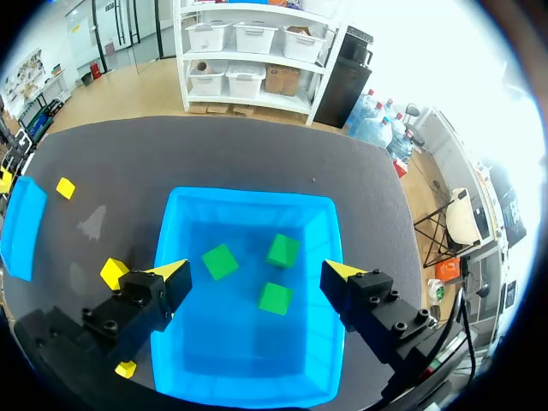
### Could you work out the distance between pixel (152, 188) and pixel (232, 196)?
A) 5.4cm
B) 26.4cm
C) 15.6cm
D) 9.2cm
C

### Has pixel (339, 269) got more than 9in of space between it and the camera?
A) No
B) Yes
A

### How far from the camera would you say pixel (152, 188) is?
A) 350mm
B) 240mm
B

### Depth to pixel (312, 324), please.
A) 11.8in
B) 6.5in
B

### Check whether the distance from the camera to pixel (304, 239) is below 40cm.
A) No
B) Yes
B

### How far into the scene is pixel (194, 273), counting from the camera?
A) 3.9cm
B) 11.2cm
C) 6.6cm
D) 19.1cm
D

